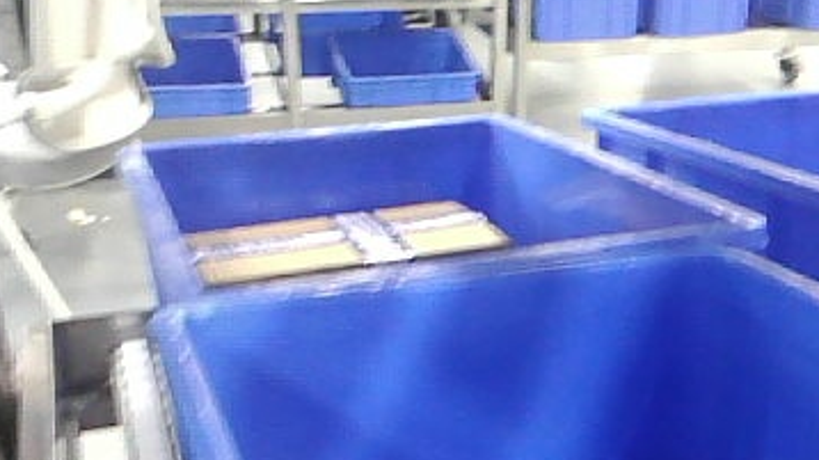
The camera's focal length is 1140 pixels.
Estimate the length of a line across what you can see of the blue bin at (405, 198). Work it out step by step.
Actual size ≈ 35.1 cm
Edges: (141, 226), (649, 174)
Apparent size = √((649 − 141)² + (226 − 174)²) = 511 px
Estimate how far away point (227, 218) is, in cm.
98.8
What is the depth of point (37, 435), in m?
0.73
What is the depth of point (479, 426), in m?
0.62
